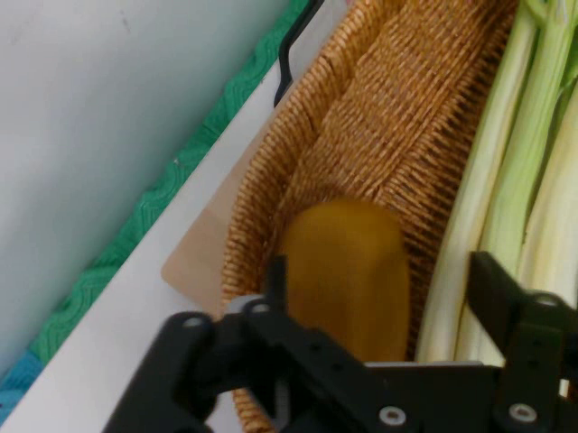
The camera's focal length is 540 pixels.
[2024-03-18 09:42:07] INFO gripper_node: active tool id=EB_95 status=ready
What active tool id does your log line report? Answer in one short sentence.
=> The active tool id is EB_95.
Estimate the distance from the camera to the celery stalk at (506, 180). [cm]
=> Roughly 23.0 centimetres.
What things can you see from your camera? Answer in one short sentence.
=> I can see a woven basket holding a rounded brownish-yellow object and pale green stalks, a green textured strip, and part of my black gripper.
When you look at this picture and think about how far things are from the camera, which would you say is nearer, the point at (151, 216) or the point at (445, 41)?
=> The point at (445, 41), I think.
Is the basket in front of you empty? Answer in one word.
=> No
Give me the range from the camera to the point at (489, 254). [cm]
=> Maybe 18.3 centimetres.
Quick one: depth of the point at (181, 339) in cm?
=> Roughly 12.8 centimetres from the viewpoint.
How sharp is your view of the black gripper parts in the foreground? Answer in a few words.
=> Somewhat blurry and out of focus.
